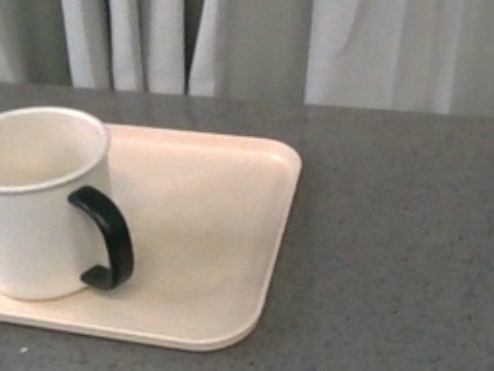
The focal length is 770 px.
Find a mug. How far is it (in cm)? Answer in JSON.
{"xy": [68, 252], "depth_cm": 44.0}
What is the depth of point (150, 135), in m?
0.627
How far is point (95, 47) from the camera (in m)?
0.699
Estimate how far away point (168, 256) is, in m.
0.503
